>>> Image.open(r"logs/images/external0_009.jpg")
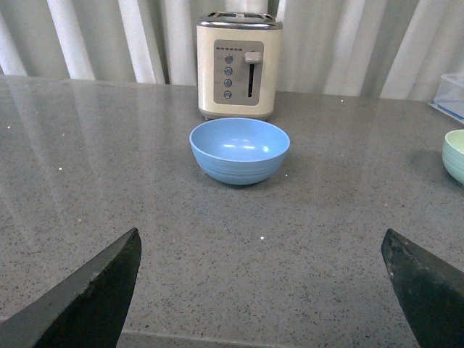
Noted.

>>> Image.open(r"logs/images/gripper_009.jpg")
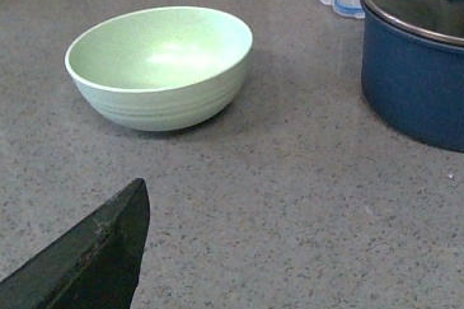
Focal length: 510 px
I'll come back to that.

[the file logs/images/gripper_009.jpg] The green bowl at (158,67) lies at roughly 42 centimeters from the camera.
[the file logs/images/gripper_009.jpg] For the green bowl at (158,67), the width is 12 centimeters.
